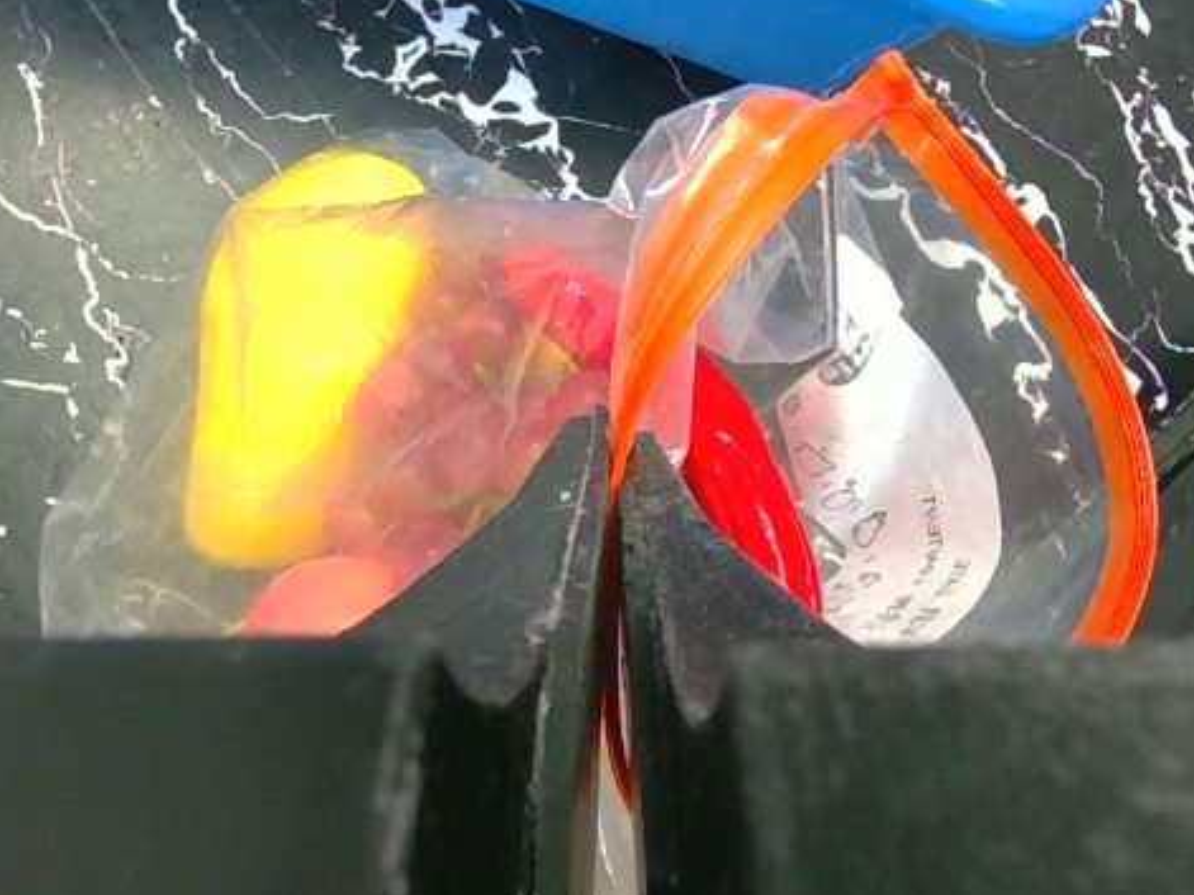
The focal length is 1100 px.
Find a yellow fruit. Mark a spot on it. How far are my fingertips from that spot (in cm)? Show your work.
Where the fingertips would meet: at (611, 451), depth: about 14.9 cm
Yellow fruit: at (313, 275), depth: about 28.3 cm
Ahead = object depth - fingertip depth = 28.3 - 14.9 = 13.4 cm
Right of the fingertips: about -7.9 cm
Down from the fingertips: about -2.8 cm
Straight-line distance = sqrt(ahead^2 + right^2 + down^2) = sqrt(13.4^2 + (-7.9)^2 + (-2.8)^2) = 15.8 cm
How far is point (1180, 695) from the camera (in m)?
0.033
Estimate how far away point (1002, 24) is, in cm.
29.0
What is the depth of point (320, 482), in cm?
27.2
